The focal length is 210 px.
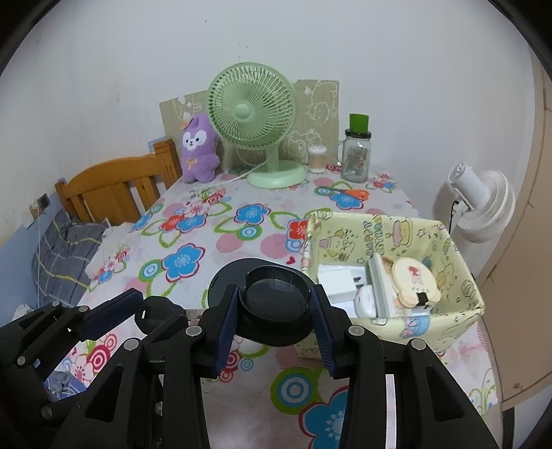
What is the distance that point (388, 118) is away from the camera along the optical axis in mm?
532

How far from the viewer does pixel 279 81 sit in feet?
1.147

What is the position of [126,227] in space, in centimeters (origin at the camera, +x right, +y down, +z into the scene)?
(-49.5, -3.1, 58.6)

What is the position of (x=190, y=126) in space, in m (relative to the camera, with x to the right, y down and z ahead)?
(-0.267, -0.348, 0.576)

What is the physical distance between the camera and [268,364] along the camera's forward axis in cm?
21.4

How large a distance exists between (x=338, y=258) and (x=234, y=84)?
0.404m

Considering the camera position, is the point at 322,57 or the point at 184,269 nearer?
the point at 184,269

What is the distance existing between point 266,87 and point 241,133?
0.121 meters

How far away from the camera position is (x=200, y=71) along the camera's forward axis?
0.495 meters

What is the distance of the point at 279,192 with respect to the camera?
0.529 m

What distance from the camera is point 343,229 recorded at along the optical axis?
0.267m

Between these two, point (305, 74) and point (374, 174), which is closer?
point (305, 74)

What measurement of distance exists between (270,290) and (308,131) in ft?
2.003

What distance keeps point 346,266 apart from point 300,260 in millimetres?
76

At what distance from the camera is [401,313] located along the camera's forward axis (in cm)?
19.7

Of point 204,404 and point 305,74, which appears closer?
point 204,404

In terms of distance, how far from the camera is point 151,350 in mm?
66

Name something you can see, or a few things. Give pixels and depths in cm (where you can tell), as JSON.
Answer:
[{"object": "wooden bedhead", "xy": [117, 190], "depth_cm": 75.5}, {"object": "glass jar", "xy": [356, 152]}, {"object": "round cartoon case", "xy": [414, 280], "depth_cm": 22.3}, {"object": "green fan", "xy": [255, 114], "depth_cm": 39.7}, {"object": "purple plush", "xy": [198, 152], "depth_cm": 57.7}, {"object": "yellow fabric basket", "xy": [459, 276]}]
